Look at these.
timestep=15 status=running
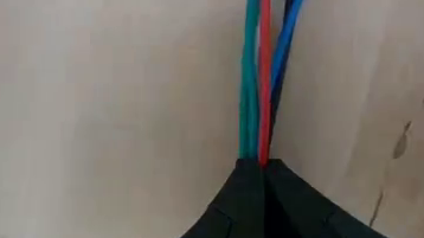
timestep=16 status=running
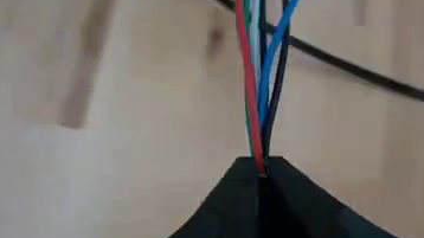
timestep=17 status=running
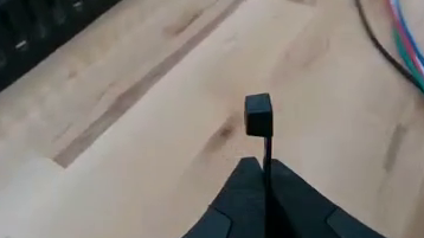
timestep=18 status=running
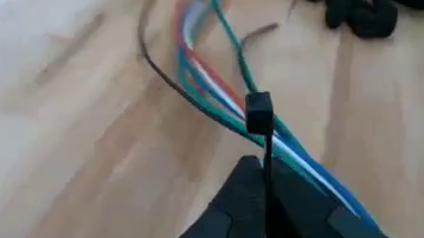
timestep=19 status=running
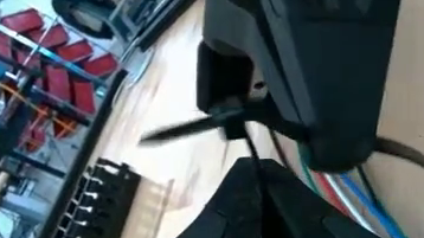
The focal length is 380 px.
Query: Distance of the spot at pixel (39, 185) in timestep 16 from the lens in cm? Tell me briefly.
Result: Roughly 18.7 cm.
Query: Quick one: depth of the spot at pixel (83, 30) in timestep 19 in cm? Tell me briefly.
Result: Approximately 338.9 cm.
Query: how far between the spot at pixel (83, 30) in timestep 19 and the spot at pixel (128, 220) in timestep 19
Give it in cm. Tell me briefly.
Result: ~331.1 cm
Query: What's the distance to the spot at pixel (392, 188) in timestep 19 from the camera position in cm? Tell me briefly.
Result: Maybe 14.8 cm.
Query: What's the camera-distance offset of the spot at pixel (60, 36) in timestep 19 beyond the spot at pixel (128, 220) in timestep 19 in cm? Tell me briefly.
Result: 361.5 cm behind.
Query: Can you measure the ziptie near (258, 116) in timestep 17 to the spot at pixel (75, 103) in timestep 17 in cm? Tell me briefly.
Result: 13.8 cm or so.
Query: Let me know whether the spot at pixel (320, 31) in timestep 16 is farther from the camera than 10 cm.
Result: Yes.
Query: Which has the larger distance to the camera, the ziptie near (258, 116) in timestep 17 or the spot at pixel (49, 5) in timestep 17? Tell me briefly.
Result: That would be the spot at pixel (49, 5) in timestep 17.
